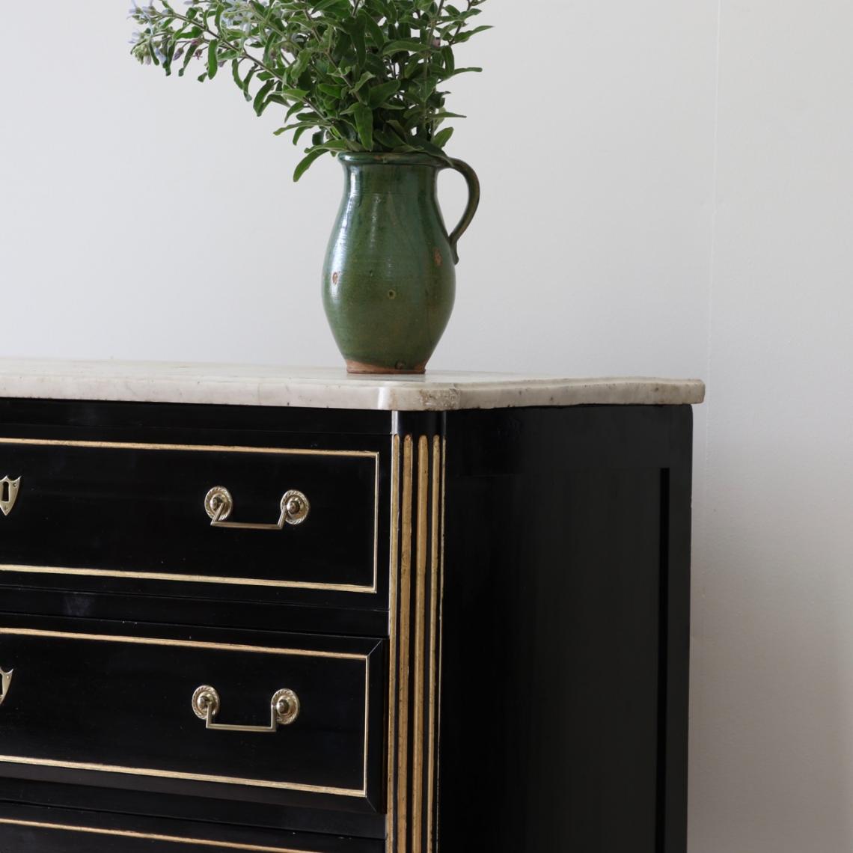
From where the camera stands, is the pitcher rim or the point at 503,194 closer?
the pitcher rim
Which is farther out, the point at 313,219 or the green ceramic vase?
the point at 313,219
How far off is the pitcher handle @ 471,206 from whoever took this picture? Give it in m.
roughly 2.04 metres
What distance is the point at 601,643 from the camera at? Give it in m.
roughly 1.92 metres
